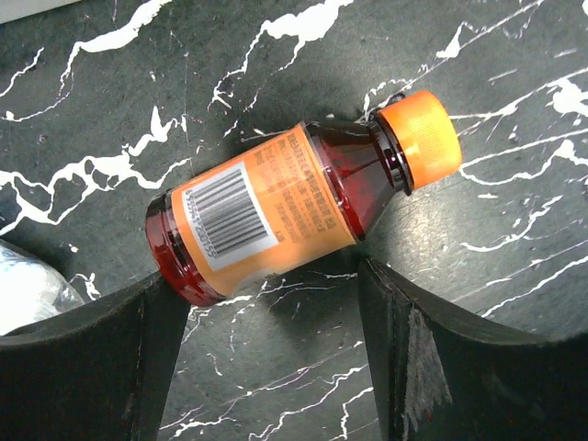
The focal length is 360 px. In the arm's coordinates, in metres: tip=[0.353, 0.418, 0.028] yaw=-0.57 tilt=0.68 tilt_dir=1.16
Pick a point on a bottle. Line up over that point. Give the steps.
Bottle: at (285, 211)
Spot straight below the gripper: (275, 264)
Gap right in the image: about 0.009 m
Gap up in the image: about 0.029 m
Image right, in the arm's axes = (cos(yaw), sin(yaw)) = (cos(-0.57), sin(-0.57)) = (0.842, -0.540)
Image up, in the arm's axes = (-sin(yaw), cos(yaw)) = (0.540, 0.842)
Move = gap right * image right + gap up * image up = 0.009 * (0.842, -0.540) + 0.029 * (0.540, 0.842) = (0.023, 0.020) m
New position = tip + move = (0.353, 0.418) + (0.023, 0.020) = (0.376, 0.438) m
Distance to move = sqrt(0.023^2 + 0.020^2) = 0.030 m
Lined up already (within 0.02 m)? 0.030 >= 0.02, so no
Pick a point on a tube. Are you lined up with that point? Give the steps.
Tube: at (23, 285)
Spot straight below the gripper: (275, 264)
Gap right in the image: about -0.100 m
Gap up in the image: about -0.008 m
Image right, in the arm's axes = (cos(yaw), sin(yaw)) = (cos(-0.57), sin(-0.57)) = (0.842, -0.540)
Image up, in the arm's axes = (-sin(yaw), cos(yaw)) = (0.540, 0.842)
Move = gap right * image right + gap up * image up = -0.100 * (0.842, -0.540) + (-0.008) * (0.540, 0.842) = (-0.089, 0.047) m
New position = tip + move = (0.353, 0.418) + (-0.089, 0.047) = (0.264, 0.465) m
Distance to move = sqrt((-0.089)^2 + 0.047^2) = 0.101 m
Lined up (within 0.02 m)? 0.101 >= 0.02, so no
